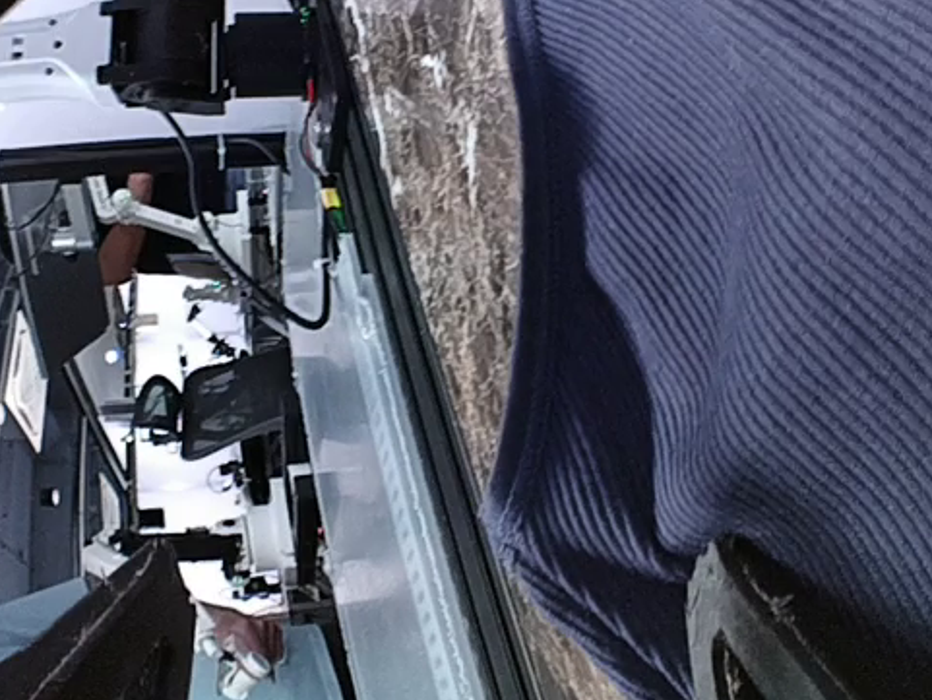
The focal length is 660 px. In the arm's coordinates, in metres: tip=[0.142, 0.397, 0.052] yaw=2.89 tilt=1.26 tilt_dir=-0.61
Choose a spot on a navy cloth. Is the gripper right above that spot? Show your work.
Navy cloth: at (791, 4)
Spot straight below the gripper: (589, 560)
Gap right in the image ≈ 0.027 m
Gap up in the image ≈ 0.085 m
Image right, in the arm's axes = (cos(yaw), sin(yaw)) = (cos(2.89), sin(2.89)) = (-0.969, 0.249)
Image up, in the arm's axes = (-sin(yaw), cos(yaw)) = (-0.249, -0.969)
Move = gap right * image right + gap up * image up = 0.027 * (-0.969, 0.249) + 0.085 * (-0.249, -0.969) = (-0.047, -0.076) m
Goal = tip + move = (0.142, 0.397) + (-0.047, -0.076) = (0.095, 0.321) m
Length of the move = sqrt((-0.047)^2 + (-0.076)^2) = 0.089 m
Lined up (within 0.02 m)? 0.089 >= 0.02, so no
